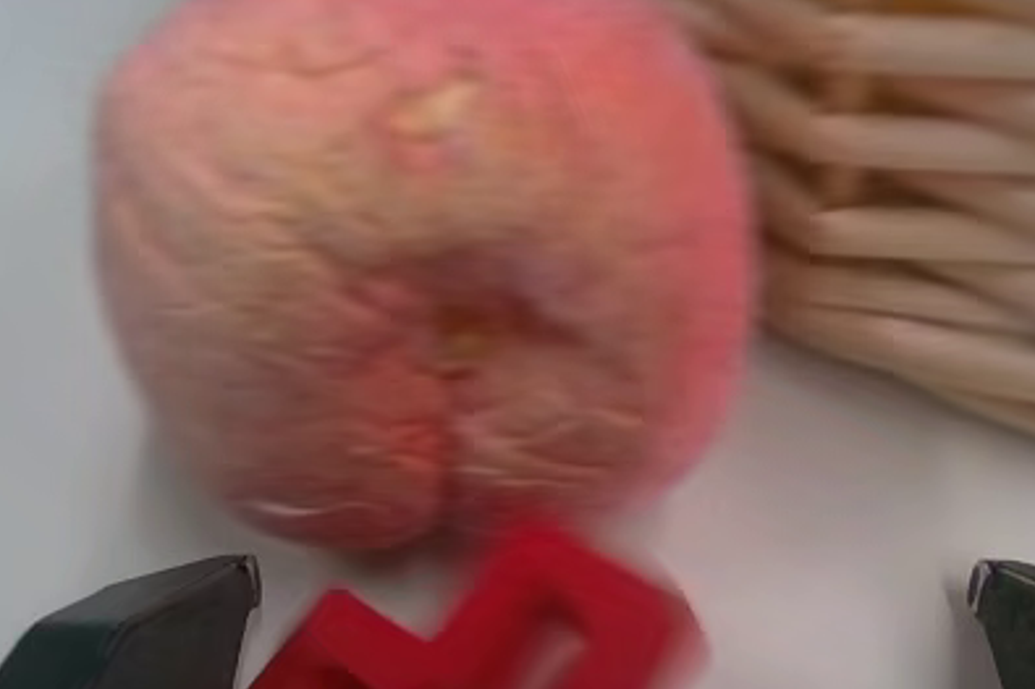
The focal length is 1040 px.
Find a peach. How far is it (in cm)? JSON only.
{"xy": [428, 263], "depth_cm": 7.9}
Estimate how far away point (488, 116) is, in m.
0.077
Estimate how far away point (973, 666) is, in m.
0.104
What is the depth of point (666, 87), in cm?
8.3
